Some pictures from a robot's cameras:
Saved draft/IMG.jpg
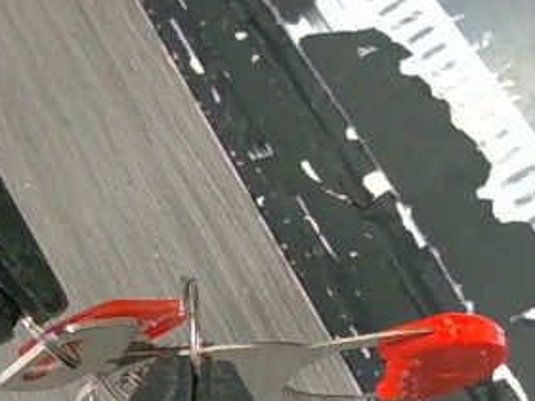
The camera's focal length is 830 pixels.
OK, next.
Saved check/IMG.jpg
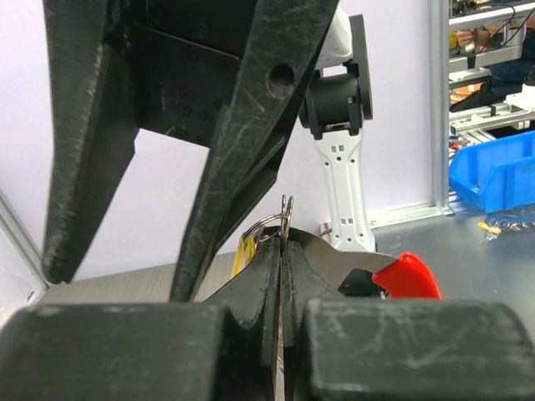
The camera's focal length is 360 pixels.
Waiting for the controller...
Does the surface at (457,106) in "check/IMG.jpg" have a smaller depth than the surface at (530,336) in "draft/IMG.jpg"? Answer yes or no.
no
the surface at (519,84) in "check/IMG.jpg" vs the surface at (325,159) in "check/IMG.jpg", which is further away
the surface at (519,84) in "check/IMG.jpg"
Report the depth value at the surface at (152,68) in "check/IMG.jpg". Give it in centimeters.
13.8 centimeters
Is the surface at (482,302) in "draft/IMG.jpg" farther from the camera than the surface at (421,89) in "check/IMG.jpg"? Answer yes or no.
no
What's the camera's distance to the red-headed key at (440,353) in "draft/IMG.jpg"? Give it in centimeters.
17.5 centimeters
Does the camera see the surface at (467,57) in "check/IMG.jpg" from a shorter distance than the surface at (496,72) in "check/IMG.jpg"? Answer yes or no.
yes
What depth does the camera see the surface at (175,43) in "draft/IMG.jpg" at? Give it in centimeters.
46.3 centimeters
